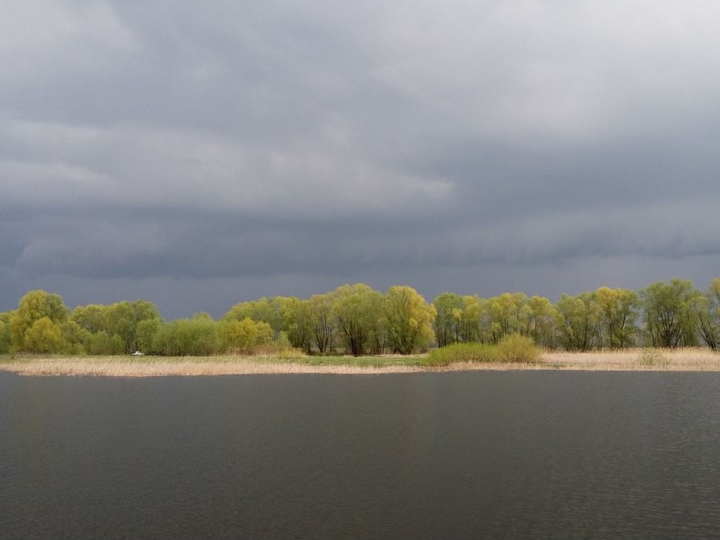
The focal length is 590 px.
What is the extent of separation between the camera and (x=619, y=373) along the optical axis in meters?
50.8

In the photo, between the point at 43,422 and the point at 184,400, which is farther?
the point at 184,400

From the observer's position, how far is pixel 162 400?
38.1 metres

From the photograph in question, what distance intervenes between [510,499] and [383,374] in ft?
134

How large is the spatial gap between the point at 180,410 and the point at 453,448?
1759 centimetres

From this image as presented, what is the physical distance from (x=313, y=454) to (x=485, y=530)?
945 centimetres

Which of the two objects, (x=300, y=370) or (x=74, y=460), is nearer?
(x=74, y=460)

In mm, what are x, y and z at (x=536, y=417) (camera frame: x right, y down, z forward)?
(8565, 7194, 28316)

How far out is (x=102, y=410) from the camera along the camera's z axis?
1331 inches

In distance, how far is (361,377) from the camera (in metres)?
54.2

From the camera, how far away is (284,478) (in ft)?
60.1

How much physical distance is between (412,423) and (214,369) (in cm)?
3582

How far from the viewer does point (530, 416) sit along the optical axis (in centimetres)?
2858

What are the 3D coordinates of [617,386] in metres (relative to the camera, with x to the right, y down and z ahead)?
(18.23, 8.24, 40.90)

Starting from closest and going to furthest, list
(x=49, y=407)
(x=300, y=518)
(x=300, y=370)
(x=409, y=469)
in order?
1. (x=300, y=518)
2. (x=409, y=469)
3. (x=49, y=407)
4. (x=300, y=370)

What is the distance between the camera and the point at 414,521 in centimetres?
1407

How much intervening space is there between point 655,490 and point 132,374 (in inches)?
2003

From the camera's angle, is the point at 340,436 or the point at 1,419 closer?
the point at 340,436

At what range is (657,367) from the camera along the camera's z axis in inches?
2138

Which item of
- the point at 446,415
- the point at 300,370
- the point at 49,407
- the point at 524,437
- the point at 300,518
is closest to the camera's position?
the point at 300,518

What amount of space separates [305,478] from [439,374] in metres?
39.0

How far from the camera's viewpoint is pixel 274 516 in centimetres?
1473

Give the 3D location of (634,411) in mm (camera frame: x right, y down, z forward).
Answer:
(14025, 7263, 29541)
